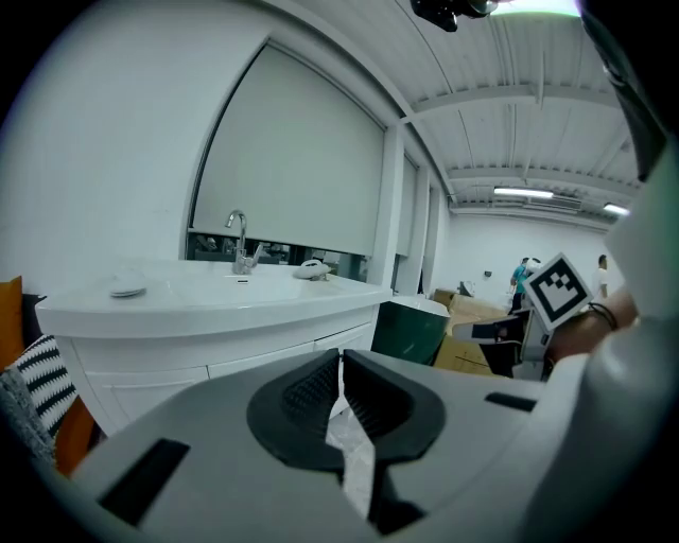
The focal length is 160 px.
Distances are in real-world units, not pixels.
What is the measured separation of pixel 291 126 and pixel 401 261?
2.335 metres

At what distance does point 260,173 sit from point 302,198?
1.106ft

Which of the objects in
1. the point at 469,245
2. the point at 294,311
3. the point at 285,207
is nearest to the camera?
the point at 294,311

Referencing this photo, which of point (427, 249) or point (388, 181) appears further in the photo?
point (427, 249)

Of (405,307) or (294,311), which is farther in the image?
(405,307)

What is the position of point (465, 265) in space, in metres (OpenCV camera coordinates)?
(3.334, -0.158, 3.618)

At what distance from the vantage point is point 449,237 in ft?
12.748

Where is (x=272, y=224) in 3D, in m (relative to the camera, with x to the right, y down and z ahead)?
(-0.430, -0.304, 0.961)

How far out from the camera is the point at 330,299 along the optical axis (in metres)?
0.433

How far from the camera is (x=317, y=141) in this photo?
1.057m

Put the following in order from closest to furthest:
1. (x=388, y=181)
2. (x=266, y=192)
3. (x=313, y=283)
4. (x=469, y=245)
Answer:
(x=313, y=283) < (x=266, y=192) < (x=388, y=181) < (x=469, y=245)

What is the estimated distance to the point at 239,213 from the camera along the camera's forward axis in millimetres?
548

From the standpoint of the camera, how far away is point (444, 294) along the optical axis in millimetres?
2908

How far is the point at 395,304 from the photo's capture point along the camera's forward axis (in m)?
1.034

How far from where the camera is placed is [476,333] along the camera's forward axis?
0.166 meters

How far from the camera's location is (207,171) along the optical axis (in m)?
0.636

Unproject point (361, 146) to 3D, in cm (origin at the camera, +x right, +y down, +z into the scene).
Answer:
(22.2, -127.2, 138.3)

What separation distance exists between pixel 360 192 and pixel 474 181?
3.098 m

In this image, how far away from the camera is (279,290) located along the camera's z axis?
0.512 meters

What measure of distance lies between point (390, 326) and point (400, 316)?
114mm

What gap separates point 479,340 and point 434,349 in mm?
1158

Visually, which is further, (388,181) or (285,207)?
(388,181)

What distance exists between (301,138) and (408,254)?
2.183 m
